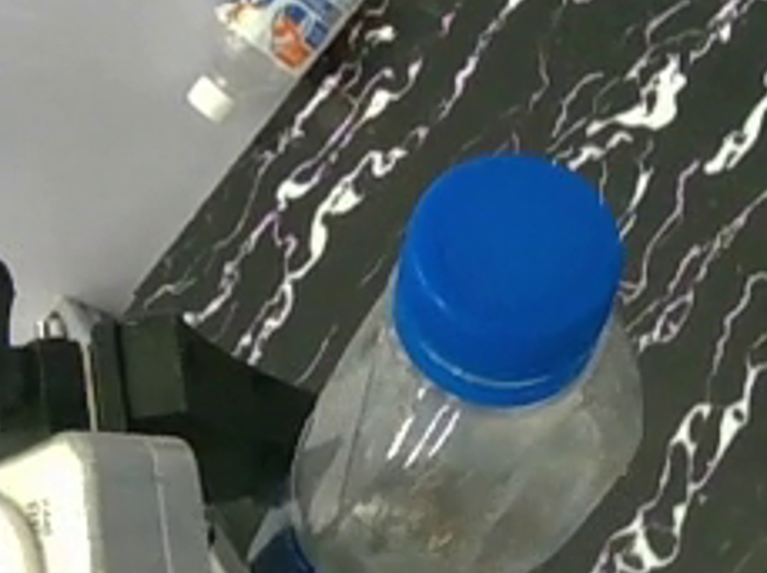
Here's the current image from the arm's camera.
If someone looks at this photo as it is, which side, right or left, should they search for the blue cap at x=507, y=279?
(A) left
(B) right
B
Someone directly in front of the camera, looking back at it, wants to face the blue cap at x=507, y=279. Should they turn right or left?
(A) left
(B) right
A
